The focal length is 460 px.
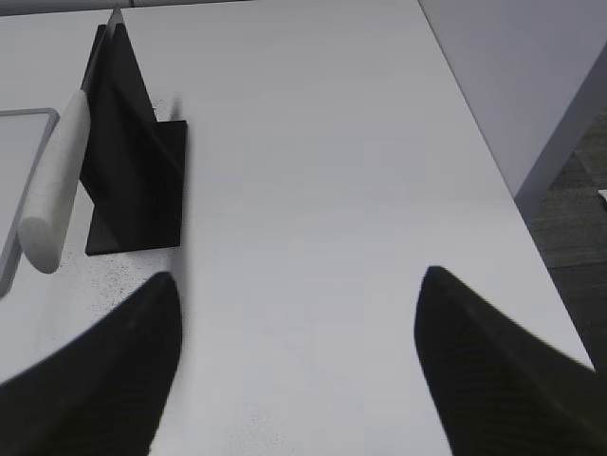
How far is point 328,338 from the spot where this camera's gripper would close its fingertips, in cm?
23.8

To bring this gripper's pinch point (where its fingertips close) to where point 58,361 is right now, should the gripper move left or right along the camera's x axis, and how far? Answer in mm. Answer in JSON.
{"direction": "left", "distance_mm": 40}

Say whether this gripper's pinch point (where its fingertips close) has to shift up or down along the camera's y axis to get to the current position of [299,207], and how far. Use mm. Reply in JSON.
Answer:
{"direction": "up", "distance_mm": 28}

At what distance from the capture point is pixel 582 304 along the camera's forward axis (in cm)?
105.0

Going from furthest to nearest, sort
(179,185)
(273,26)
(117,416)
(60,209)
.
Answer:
(273,26), (179,185), (60,209), (117,416)

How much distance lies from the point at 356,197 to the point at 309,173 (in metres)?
0.051

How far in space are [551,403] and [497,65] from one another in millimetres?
426

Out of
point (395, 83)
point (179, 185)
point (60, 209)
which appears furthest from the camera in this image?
point (395, 83)

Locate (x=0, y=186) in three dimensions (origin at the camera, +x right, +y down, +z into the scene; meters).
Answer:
(-0.280, -0.022, 0.430)

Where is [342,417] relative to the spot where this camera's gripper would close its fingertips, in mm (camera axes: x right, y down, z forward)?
(26, 114, 194)

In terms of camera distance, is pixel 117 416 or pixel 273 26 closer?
pixel 117 416

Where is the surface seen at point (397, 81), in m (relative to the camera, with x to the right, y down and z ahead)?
(0.103, -0.145, 0.523)

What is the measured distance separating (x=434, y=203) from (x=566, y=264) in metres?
0.864

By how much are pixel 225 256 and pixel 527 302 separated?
0.244m

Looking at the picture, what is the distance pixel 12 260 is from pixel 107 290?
88 mm

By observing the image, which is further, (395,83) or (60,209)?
(395,83)

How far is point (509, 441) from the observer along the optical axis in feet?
0.242

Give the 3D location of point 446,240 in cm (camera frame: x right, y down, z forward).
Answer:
(12.0, 2.6, 39.8)

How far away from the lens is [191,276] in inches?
14.92

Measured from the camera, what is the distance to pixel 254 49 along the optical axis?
559 mm

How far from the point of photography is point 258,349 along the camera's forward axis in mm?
343

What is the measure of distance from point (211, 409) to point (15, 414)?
0.911 ft

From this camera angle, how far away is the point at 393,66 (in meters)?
0.539

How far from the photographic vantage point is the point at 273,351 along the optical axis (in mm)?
342

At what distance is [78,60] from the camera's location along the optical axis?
546 mm

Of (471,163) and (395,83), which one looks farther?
(395,83)

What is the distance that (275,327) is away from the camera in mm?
353
